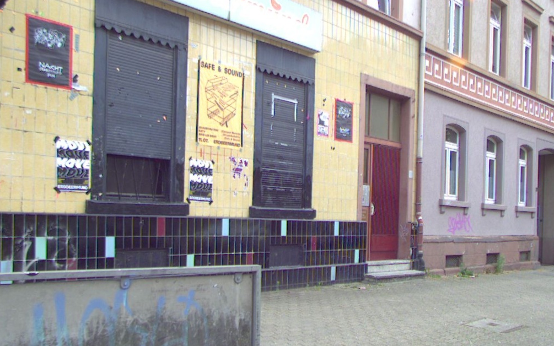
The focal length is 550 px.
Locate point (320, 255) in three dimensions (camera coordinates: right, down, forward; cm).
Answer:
(76, 140, 955)

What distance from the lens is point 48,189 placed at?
20.9ft

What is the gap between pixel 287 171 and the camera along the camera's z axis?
30.3 ft

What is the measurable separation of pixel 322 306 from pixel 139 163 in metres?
3.20

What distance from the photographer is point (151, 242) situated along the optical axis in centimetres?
716

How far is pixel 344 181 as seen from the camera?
10298mm

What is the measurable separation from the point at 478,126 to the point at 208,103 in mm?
8624

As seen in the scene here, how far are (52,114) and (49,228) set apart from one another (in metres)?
1.29

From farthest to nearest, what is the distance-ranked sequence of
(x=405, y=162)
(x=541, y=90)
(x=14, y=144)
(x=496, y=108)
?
(x=541, y=90) → (x=496, y=108) → (x=405, y=162) → (x=14, y=144)

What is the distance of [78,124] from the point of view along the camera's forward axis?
21.8ft

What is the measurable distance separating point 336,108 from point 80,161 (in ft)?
16.4

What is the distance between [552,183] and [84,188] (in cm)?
1725

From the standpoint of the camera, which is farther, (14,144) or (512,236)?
(512,236)

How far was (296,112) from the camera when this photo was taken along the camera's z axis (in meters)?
9.49

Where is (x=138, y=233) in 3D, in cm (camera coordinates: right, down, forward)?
(-181, 76, 704)

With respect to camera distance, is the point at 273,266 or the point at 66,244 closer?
the point at 66,244

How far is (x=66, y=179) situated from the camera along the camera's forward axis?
21.3 feet

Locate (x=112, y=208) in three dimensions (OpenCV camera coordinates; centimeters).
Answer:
(-207, 43, 680)

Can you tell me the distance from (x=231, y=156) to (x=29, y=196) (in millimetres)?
3074

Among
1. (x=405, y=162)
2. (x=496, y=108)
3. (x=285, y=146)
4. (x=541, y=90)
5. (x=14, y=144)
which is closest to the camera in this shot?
(x=14, y=144)

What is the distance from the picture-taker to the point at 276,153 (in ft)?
29.7

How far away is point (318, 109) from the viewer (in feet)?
32.1

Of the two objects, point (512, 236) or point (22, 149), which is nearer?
point (22, 149)
